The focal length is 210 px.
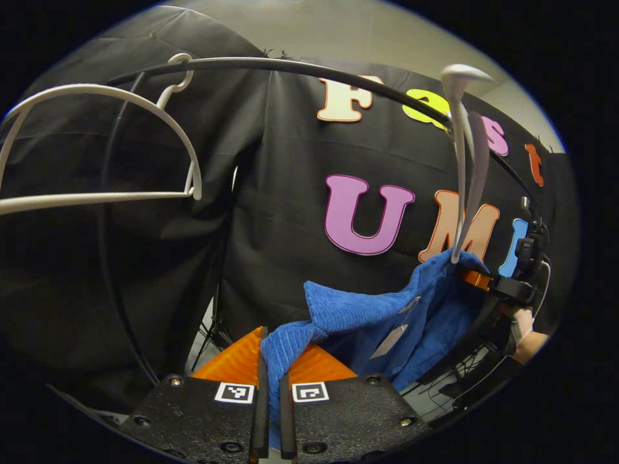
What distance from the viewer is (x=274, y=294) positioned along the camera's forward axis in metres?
0.777

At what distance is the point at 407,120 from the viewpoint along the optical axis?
61.7 centimetres

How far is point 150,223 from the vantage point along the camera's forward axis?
0.398 metres

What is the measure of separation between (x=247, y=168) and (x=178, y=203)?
1.108 feet

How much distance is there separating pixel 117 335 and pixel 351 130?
3.528 feet

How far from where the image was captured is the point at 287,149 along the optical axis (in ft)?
2.425

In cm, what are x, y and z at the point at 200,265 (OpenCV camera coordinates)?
(-36.3, 13.1, 61.1)

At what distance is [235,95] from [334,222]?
0.651 metres

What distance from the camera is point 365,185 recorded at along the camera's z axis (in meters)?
0.695

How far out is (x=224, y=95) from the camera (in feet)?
1.683

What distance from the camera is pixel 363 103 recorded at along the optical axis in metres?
0.649

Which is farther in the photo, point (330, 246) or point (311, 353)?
point (330, 246)

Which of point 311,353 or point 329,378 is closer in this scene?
point 329,378

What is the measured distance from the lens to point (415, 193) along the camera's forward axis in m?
0.646

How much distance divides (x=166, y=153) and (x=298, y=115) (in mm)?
553

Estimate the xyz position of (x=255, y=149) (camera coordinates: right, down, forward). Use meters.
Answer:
(-0.196, -0.366, 0.716)

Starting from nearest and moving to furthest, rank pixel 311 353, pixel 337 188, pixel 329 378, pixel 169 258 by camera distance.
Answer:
pixel 329 378
pixel 311 353
pixel 169 258
pixel 337 188
